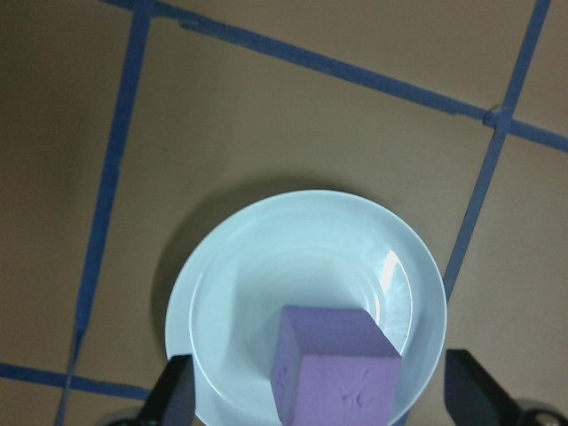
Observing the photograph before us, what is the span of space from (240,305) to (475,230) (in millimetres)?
174

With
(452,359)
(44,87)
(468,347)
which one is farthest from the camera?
(468,347)

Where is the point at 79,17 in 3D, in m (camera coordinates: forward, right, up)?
(0.236, -0.120, 0.113)

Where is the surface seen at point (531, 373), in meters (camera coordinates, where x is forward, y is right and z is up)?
(0.322, 0.192, -0.127)

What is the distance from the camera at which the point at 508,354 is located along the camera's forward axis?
0.32 meters

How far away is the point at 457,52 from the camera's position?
26.6 centimetres

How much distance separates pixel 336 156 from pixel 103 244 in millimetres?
160

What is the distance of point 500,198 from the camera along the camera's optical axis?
11.41 inches

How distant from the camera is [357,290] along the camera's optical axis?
28.5 centimetres

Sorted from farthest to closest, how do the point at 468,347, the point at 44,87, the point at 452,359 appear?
1. the point at 468,347
2. the point at 44,87
3. the point at 452,359

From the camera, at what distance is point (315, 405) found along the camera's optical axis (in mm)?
231

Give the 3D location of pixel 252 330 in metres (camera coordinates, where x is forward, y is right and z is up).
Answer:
(0.281, -0.024, -0.081)

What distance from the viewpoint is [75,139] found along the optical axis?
0.25 meters

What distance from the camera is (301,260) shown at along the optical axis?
275mm

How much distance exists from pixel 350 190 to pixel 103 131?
0.524 feet

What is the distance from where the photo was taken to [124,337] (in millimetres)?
274

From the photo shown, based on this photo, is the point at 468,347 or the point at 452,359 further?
the point at 468,347

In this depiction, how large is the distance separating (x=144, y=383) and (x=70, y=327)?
0.206 ft

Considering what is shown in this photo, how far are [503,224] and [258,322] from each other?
187 mm

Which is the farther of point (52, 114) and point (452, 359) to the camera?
point (52, 114)

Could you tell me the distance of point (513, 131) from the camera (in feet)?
0.93

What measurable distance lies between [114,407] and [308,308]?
151mm
